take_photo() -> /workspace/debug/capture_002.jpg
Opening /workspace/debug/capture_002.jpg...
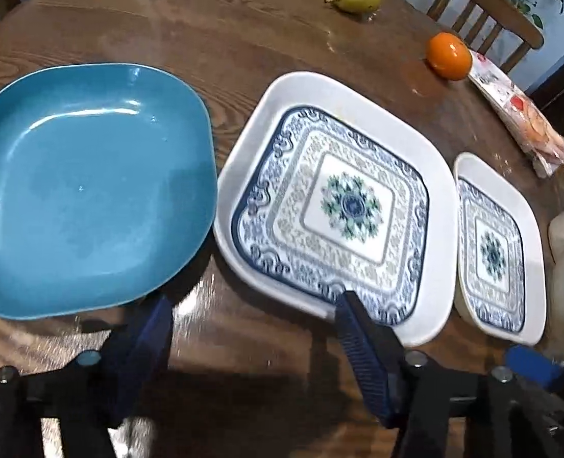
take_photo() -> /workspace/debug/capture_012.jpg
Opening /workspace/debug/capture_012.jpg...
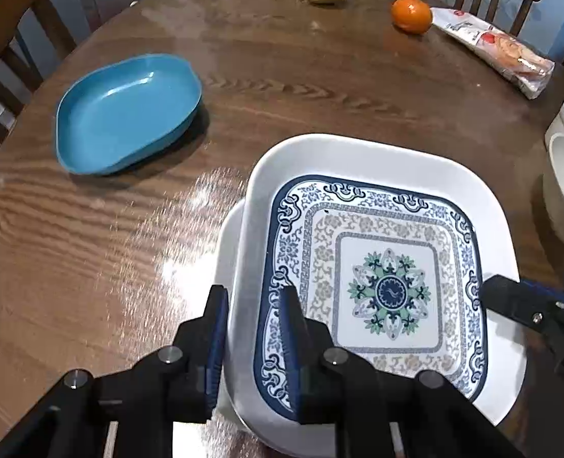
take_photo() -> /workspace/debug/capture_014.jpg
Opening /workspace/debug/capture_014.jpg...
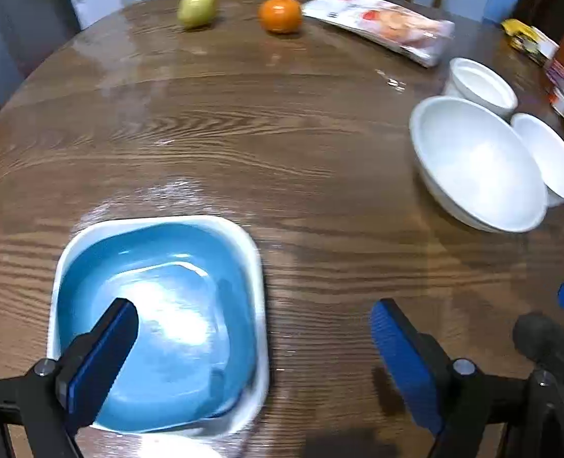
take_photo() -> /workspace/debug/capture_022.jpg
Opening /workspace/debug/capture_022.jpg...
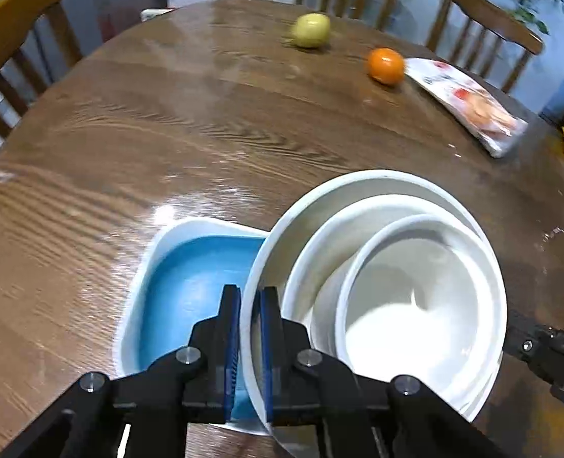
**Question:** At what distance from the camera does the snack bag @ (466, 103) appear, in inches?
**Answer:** 15.3

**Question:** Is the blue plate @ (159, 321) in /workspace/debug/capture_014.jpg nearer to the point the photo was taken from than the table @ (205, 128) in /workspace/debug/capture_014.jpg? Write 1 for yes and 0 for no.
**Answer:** 1

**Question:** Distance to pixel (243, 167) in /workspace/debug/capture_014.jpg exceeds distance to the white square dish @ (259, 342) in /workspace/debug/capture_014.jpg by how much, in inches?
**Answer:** 3.7

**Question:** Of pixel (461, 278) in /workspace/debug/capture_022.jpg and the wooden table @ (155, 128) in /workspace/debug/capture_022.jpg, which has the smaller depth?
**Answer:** pixel (461, 278) in /workspace/debug/capture_022.jpg

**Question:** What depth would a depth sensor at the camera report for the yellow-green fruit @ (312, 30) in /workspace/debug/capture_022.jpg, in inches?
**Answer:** 15.9

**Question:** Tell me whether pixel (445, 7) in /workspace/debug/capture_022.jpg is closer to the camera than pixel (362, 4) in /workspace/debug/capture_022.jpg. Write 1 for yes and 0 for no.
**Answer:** 1

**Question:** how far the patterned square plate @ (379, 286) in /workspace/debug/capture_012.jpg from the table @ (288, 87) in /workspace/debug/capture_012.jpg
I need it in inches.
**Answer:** 8.4

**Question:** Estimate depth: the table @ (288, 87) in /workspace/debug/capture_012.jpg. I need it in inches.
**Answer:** 10.9

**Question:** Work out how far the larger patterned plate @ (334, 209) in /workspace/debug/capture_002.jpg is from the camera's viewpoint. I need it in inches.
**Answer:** 6.9

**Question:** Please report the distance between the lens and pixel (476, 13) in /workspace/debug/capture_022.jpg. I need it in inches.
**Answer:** 28.4

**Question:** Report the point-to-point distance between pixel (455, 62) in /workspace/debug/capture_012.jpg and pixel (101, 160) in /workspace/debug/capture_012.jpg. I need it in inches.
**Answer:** 17.4

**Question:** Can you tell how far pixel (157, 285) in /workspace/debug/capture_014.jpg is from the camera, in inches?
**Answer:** 8.0

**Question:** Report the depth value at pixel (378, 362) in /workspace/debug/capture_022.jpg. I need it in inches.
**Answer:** 5.2

